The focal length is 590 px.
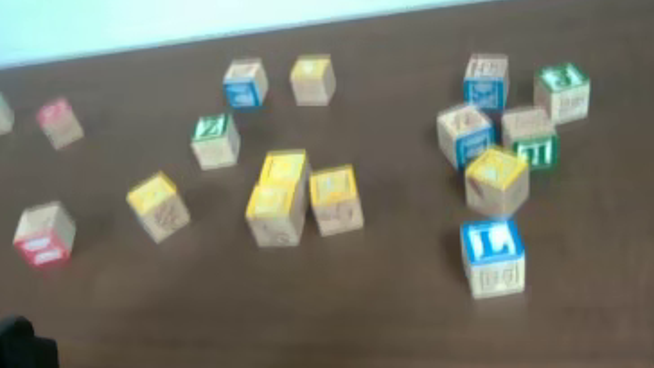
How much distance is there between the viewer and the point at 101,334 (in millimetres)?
388

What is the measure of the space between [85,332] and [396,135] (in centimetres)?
26.9

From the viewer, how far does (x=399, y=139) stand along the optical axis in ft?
1.54

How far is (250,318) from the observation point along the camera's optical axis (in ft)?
1.22

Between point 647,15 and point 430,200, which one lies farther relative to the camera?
point 647,15

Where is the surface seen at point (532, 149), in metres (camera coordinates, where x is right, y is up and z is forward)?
(0.142, 0.024, 0.402)

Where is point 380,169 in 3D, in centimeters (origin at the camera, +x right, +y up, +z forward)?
(4.0, 1.2, 44.6)

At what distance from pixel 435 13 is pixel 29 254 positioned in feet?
1.46

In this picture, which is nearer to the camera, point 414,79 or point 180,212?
point 180,212

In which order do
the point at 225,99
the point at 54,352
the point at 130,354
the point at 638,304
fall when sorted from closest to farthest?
the point at 54,352
the point at 638,304
the point at 130,354
the point at 225,99

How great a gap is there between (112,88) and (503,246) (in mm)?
474

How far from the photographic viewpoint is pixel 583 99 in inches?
17.10

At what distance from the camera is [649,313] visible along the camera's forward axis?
31.9 centimetres

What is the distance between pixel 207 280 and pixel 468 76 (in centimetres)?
25.4

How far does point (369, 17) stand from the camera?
0.63m

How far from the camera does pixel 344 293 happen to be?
1.217 feet

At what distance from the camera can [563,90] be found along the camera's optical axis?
1.402 feet

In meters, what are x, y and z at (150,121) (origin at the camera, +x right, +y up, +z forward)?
(-0.173, 0.062, 0.567)

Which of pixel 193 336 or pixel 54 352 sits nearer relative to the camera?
pixel 54 352

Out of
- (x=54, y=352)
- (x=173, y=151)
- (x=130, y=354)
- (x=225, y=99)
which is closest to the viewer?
(x=54, y=352)

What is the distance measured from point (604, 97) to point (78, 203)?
44.0cm

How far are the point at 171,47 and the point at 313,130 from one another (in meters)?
0.27

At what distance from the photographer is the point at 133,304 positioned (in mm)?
400
